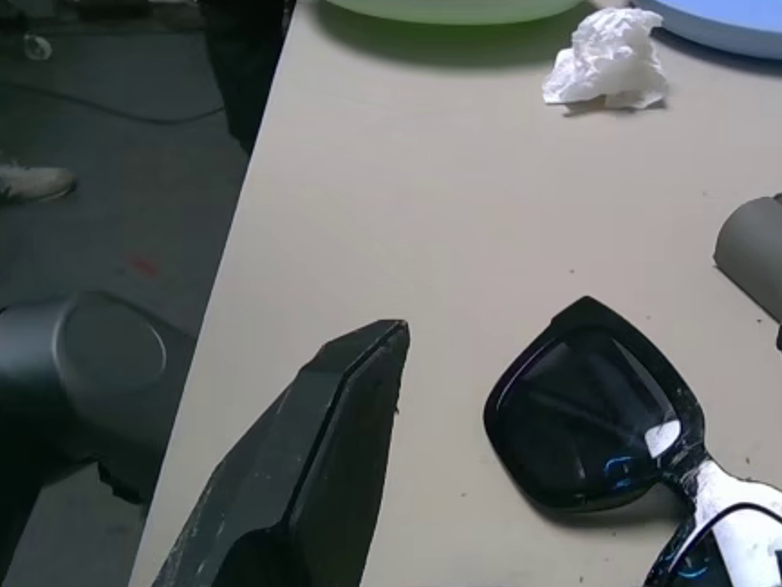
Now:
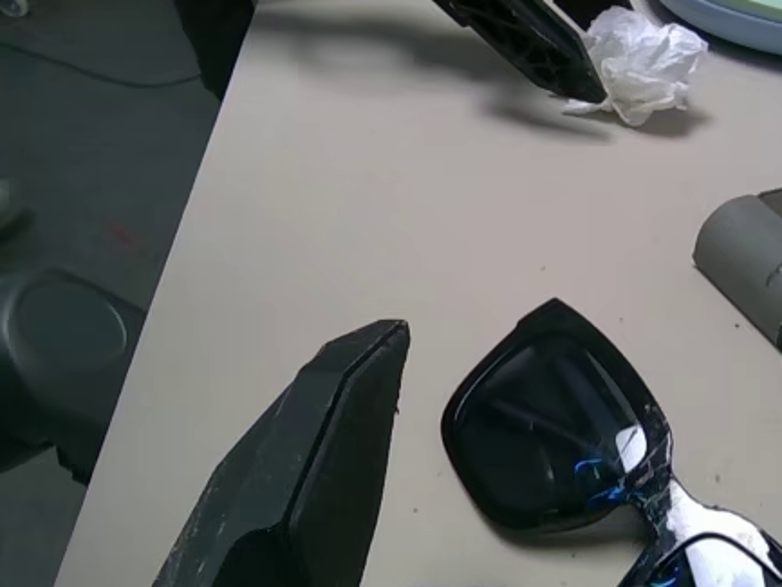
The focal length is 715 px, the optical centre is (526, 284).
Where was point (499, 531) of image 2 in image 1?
[543, 512]
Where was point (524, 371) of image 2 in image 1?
[559, 363]
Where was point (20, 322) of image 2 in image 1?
[67, 342]
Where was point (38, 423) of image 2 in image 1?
[84, 440]
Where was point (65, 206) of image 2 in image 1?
[90, 241]
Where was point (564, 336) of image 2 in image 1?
[595, 330]
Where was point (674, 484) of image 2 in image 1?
[708, 460]
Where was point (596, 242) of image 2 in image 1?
[620, 246]
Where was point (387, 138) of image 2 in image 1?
[416, 155]
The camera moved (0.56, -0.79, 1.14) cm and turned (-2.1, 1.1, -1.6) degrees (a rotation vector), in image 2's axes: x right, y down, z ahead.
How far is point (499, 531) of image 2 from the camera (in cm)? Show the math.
Same point in image 1: (543, 512)
Lens distortion: small
With the camera's turn undone = (543, 512) rotated by (2.1, -1.1, 1.6) degrees = (523, 484)
Shift in y = 484 − 531 = -47 px
Pixels from centre = 484 − 284 = 200 px
Depth = (focal length × move down − pixels from centre × move ahead) / shift = (715 × (-0.79) − 200 × 1.14) / (-47) = (-564.85 − 228) / (-47) = -792.85 / (-47) = 16.9 cm
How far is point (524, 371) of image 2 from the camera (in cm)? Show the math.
Same point in image 1: (559, 363)
Lens distortion: small
With the camera's turn undone = (559, 363) rotated by (2.1, -1.1, 1.6) degrees = (543, 337)
Shift in y = 337 − 371 = -34 px
Pixels from centre = 337 − 284 = 53 px
Depth = (focal length × move down − pixels from centre × move ahead) / shift = (715 × (-0.79) − 53 × 1.14) / (-34) = (-564.85 − 60.42) / (-34) = -625.27 / (-34) = 18.4 cm
